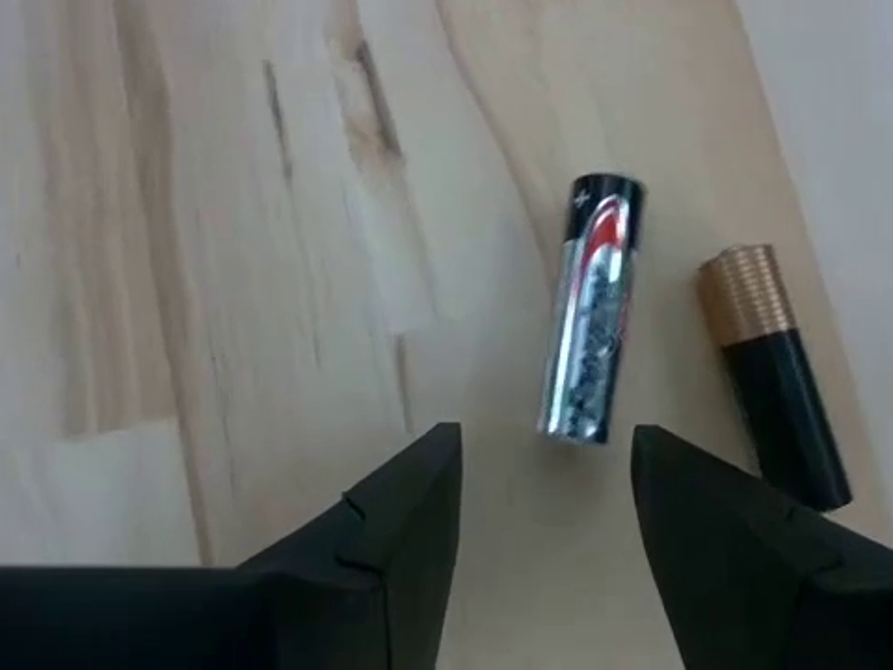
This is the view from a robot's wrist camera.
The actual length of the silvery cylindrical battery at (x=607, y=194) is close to 4.8 centimetres.
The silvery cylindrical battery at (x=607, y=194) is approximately 1.3 centimetres in width.
